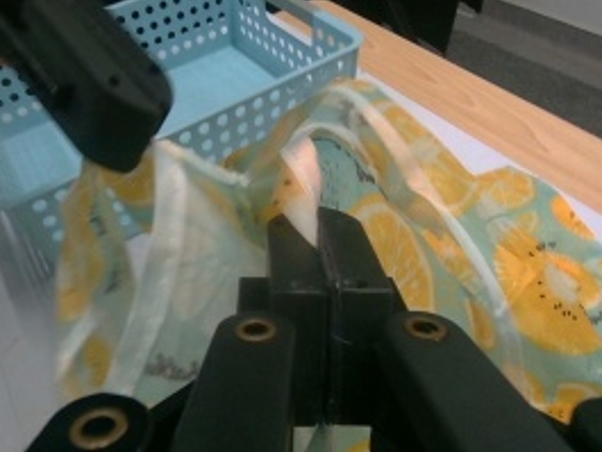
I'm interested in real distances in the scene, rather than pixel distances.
measured distance the point at (464, 119) to the point at (89, 446) ... 0.470 m
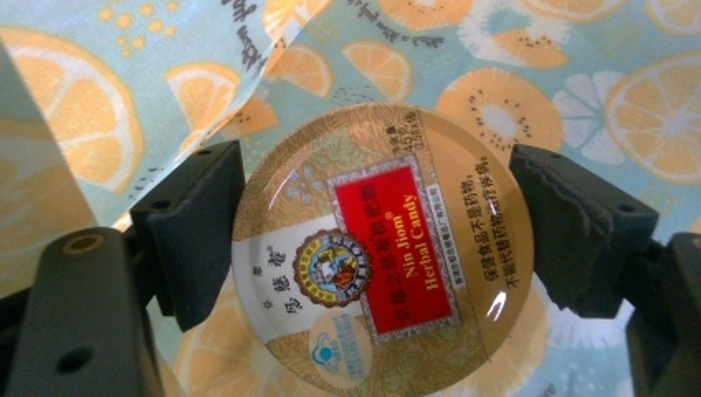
measured distance the point at (579, 60) to the point at (328, 207) ... 0.134 m
